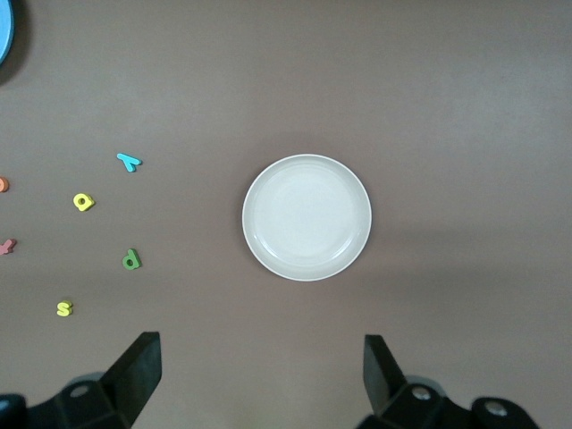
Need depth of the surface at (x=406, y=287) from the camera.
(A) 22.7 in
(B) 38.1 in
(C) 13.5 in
A
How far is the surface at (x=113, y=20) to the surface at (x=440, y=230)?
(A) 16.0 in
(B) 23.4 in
B
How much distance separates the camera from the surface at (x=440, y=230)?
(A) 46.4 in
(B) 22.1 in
B
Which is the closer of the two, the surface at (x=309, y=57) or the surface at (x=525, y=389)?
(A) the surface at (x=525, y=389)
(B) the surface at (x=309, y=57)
B
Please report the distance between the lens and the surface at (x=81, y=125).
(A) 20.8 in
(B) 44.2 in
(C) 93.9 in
A
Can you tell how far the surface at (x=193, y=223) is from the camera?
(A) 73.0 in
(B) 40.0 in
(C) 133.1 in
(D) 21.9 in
D
